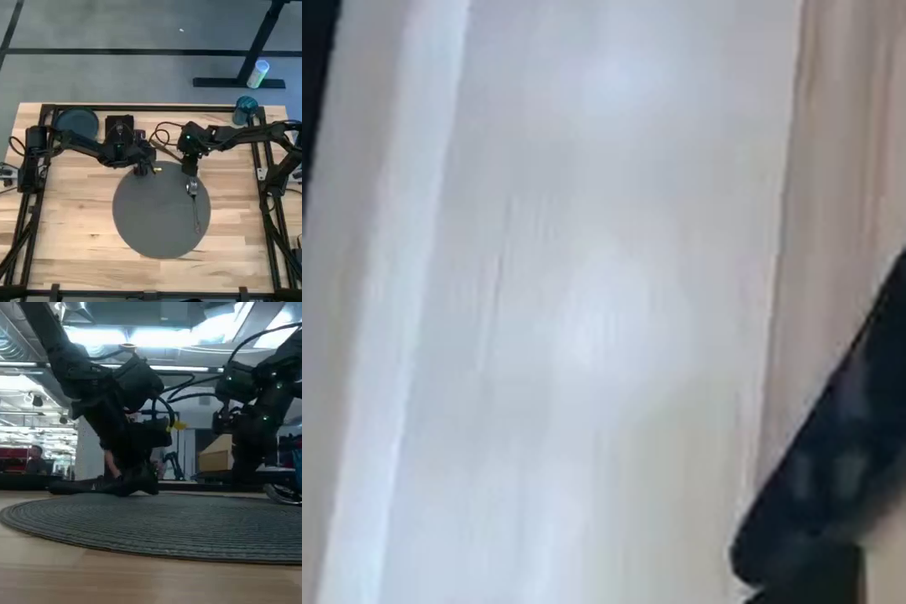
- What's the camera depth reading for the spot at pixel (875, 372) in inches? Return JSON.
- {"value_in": 5.0}
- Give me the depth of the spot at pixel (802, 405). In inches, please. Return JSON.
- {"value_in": 5.3}
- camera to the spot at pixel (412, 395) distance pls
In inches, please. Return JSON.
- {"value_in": 7.9}
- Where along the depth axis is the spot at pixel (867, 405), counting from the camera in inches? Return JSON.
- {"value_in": 5.0}
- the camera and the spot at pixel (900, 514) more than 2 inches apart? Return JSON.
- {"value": true}
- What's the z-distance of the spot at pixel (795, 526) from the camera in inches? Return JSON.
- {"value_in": 5.1}
